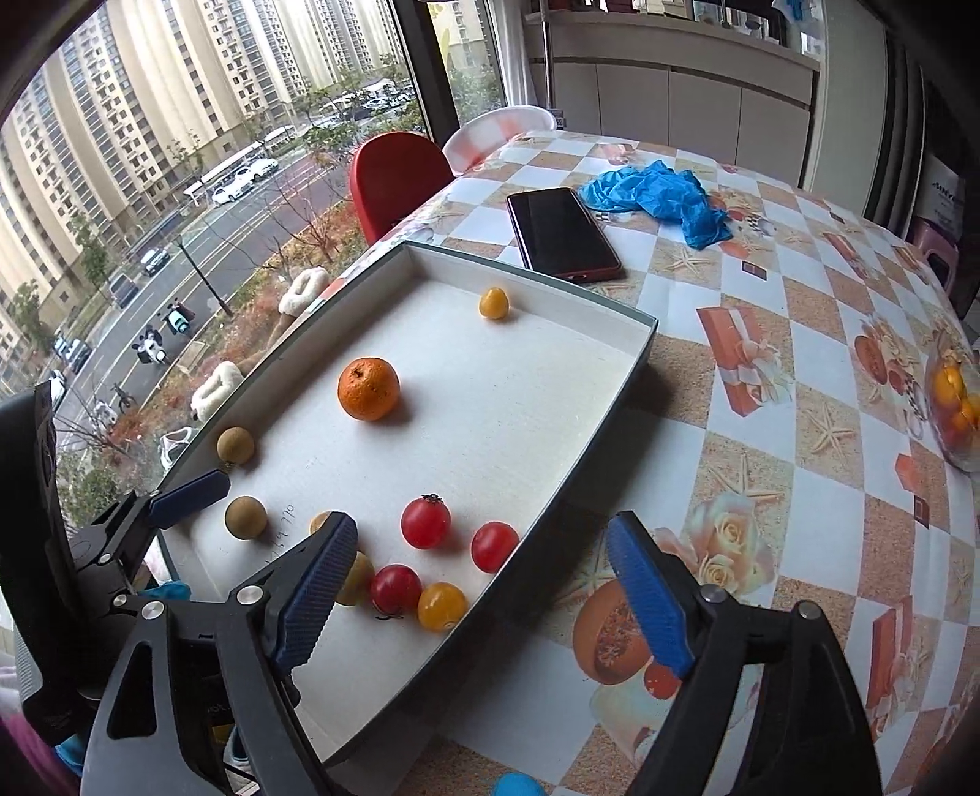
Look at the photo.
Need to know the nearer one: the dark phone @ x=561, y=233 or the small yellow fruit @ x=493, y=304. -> The small yellow fruit
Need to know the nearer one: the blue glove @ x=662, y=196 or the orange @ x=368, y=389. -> The orange
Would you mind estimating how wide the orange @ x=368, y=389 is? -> ~1.4 inches
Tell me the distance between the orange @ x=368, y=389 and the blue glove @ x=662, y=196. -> ~12.6 inches
